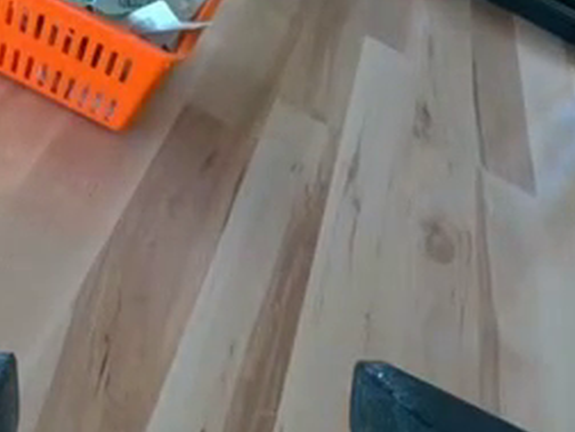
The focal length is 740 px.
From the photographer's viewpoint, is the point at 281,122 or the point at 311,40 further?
the point at 311,40

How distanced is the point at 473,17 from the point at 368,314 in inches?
16.79

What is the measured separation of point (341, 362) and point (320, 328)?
0.018 meters

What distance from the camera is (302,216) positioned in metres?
0.377

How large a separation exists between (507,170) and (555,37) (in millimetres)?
293

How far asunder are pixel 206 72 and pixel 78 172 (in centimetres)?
13.5

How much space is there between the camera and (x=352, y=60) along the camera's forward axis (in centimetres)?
52.8

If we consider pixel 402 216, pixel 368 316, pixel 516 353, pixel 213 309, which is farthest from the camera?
pixel 402 216

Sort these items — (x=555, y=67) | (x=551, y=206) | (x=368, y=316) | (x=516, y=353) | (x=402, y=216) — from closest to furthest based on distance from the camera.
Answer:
(x=368, y=316) → (x=516, y=353) → (x=402, y=216) → (x=551, y=206) → (x=555, y=67)

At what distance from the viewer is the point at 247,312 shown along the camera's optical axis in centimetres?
31.2

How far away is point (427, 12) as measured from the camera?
2.149 feet

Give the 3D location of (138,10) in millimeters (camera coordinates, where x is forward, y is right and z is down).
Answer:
(354, -72, -98)

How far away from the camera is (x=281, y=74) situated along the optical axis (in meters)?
0.469

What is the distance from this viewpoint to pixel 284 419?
0.280 meters

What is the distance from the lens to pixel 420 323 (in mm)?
362

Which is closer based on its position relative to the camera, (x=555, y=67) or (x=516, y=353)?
(x=516, y=353)

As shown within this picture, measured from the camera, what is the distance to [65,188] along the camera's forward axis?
0.311 meters

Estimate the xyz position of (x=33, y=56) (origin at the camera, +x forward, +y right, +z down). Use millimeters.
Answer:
(330, -117, -74)

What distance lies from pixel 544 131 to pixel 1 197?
1.376ft

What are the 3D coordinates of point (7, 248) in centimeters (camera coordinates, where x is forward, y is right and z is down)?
(27.2, -10.8, 1.2)

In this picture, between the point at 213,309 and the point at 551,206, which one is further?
the point at 551,206

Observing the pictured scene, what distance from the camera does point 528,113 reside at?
0.595 metres

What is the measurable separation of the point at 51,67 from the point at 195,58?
119 millimetres
